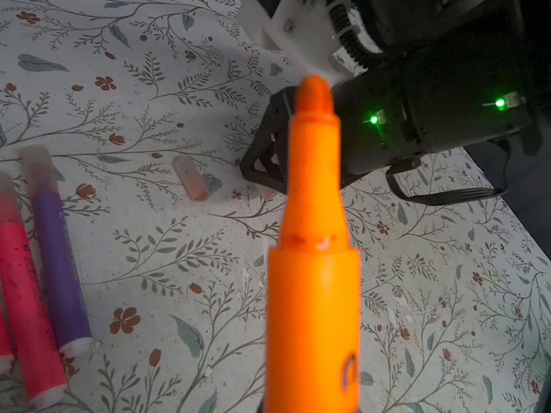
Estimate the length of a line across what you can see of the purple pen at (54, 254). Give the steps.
Real size ≈ 13.5 cm
Edges: (30, 146), (77, 355)
Size in pixels = sqrt((77 - 30)^2 + (355 - 146)^2) = 214 px
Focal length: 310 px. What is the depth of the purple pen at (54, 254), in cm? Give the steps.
Distance = focal length * real size / size in pixels = 310 * 13.5 / 214 = 19.6 cm
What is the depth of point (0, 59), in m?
0.241
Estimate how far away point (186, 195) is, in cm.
26.5
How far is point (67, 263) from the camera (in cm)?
18.8
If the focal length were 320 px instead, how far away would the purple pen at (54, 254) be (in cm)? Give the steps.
Distance = focal length * real size / size in pixels = 320 * 13.5 / 214 = 20.2 cm
